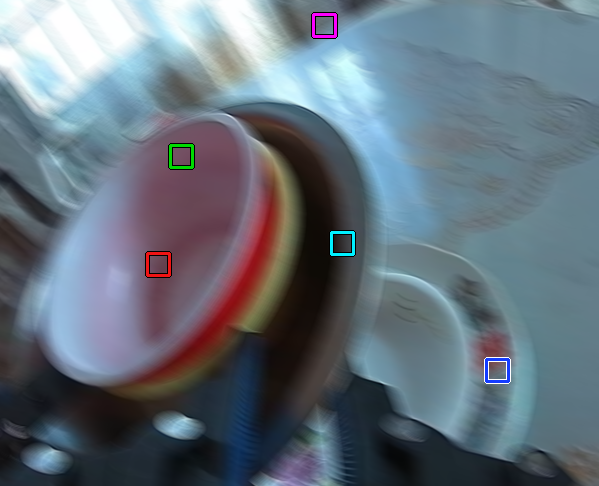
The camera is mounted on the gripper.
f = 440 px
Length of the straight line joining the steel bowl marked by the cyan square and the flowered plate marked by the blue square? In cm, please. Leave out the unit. 11.9
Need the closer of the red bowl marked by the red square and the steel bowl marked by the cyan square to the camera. steel bowl
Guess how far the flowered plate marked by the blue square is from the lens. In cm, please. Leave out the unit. 18.4
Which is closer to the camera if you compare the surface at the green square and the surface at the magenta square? surface at the green square
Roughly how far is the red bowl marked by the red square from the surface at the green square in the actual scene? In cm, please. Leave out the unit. 5.2
